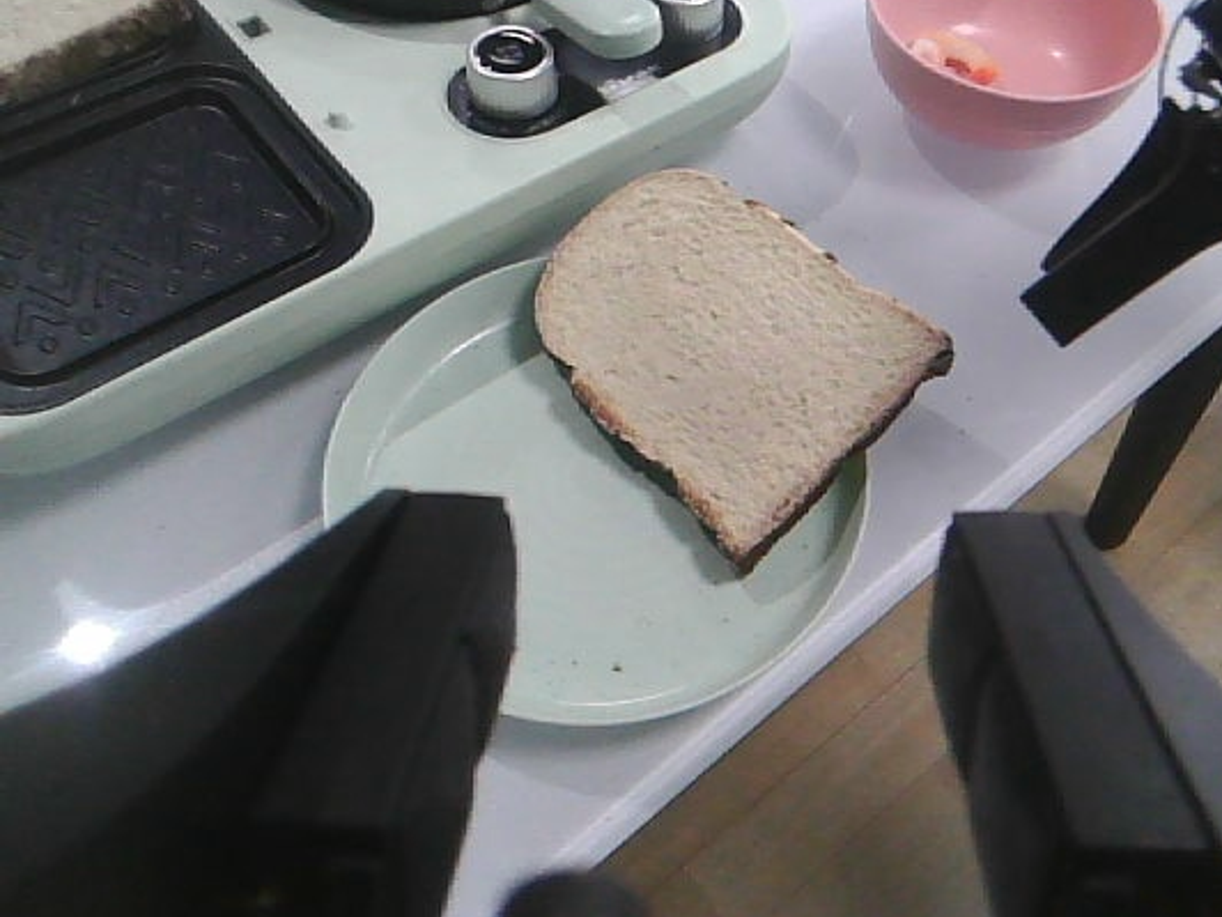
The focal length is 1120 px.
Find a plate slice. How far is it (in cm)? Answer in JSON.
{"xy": [639, 623], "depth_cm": 37.2}
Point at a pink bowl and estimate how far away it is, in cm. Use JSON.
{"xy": [1069, 26], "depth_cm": 54.6}
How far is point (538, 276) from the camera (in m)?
0.441
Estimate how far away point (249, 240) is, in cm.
39.1
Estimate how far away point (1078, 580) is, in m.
0.099
